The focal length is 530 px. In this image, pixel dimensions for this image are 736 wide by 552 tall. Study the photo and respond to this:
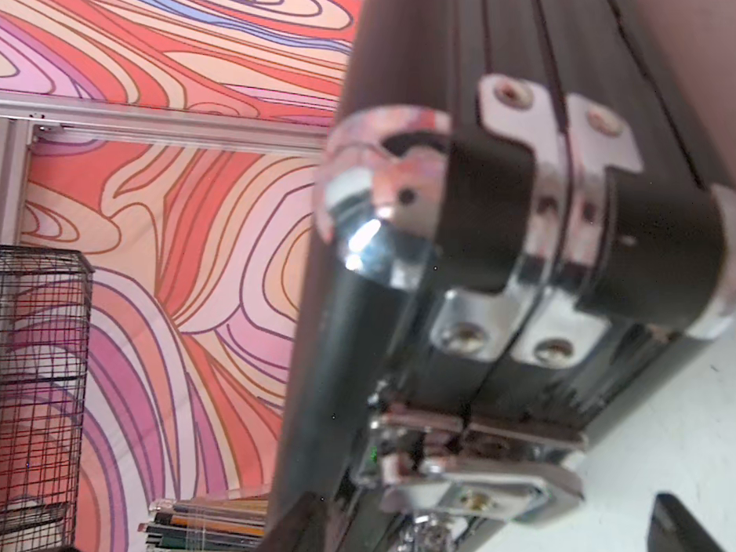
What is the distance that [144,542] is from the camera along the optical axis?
0.546 m

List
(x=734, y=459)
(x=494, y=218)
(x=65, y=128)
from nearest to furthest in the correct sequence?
(x=494, y=218)
(x=734, y=459)
(x=65, y=128)

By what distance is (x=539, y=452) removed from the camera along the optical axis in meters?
0.107

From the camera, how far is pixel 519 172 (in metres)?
0.071

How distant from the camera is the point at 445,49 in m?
0.085

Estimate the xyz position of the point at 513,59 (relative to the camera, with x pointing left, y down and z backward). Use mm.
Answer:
(-26, -36, -87)

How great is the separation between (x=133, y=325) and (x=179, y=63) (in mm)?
309

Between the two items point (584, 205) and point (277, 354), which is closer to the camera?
point (584, 205)

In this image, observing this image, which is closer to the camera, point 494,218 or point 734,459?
point 494,218

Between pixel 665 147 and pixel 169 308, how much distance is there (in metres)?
0.746

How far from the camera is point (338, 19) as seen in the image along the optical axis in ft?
1.886

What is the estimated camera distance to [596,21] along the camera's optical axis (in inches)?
4.01

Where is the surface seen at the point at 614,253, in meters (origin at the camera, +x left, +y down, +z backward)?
(-0.035, -0.003, -0.069)

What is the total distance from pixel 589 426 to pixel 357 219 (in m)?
0.069

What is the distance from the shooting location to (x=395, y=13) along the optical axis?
9.5 centimetres

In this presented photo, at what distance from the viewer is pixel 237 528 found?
0.557 meters

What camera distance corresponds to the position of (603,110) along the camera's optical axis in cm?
8.2

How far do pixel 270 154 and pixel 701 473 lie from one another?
772 millimetres

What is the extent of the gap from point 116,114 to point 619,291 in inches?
32.60

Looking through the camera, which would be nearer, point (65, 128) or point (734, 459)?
point (734, 459)

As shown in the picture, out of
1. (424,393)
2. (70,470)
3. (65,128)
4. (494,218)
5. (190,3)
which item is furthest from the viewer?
(65,128)

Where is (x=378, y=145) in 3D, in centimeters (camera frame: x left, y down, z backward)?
(-0.2, -1.7, -7.3)

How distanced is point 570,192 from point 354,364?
45 millimetres
